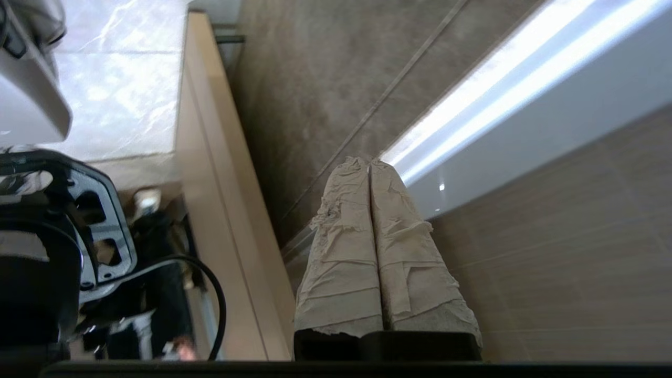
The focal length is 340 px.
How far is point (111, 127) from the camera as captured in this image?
1.056 metres

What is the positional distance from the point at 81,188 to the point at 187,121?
81.3 cm

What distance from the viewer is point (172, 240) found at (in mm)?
1541

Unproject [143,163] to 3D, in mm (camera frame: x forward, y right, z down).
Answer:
(1272, -740, -97)

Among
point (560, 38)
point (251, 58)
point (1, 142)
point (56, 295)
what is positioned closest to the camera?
point (56, 295)

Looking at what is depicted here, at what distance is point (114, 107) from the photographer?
0.993 metres

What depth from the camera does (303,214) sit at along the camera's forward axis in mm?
728

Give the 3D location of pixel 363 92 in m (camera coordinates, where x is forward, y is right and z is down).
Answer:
(0.489, 0.036, -0.140)

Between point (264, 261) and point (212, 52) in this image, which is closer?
point (264, 261)

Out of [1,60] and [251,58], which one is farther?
[251,58]

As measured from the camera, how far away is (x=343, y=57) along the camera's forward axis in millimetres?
514

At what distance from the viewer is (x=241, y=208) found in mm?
688

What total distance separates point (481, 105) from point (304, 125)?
37.2 cm

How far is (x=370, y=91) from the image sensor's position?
0.472m

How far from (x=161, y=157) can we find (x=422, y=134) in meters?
1.177

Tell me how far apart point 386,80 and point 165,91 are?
83.6 centimetres

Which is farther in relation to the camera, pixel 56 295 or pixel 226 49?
pixel 226 49

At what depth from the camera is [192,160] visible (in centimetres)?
102.3

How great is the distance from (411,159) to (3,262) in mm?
423

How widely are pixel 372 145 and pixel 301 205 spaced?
0.971 feet

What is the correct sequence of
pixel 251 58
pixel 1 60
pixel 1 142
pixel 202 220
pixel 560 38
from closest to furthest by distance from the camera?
1. pixel 560 38
2. pixel 1 60
3. pixel 1 142
4. pixel 251 58
5. pixel 202 220

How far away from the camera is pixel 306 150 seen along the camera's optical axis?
67.5 centimetres

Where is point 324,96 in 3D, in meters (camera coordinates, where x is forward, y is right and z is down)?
(0.580, -0.023, -0.158)
